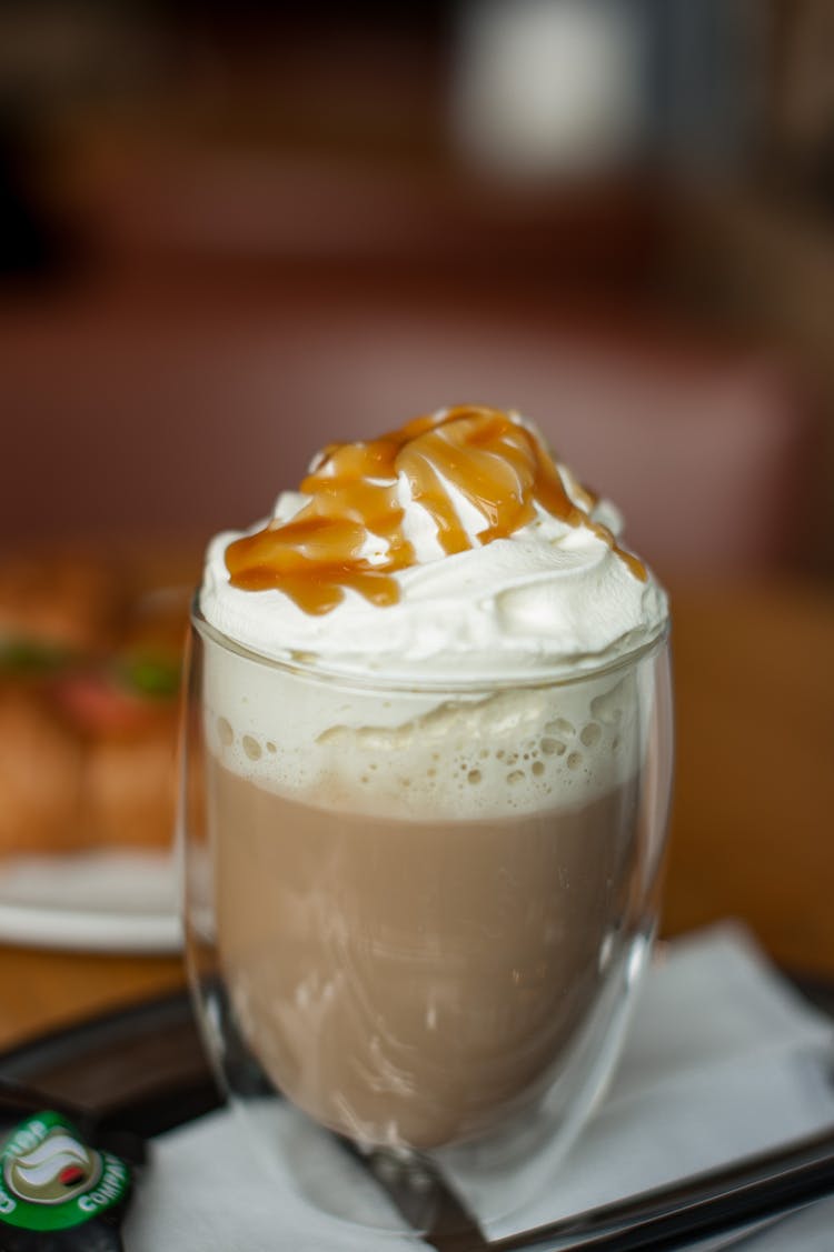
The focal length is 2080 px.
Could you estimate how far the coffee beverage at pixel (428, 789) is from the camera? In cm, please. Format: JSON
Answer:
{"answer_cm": 37.1}
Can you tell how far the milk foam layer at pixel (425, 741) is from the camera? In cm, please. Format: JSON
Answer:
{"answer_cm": 36.7}
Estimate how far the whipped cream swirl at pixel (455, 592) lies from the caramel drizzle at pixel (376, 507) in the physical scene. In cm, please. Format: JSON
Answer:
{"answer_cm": 2.6}
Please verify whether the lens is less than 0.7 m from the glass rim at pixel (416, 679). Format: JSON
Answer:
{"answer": true}
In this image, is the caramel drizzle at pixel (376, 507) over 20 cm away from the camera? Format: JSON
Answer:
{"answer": true}
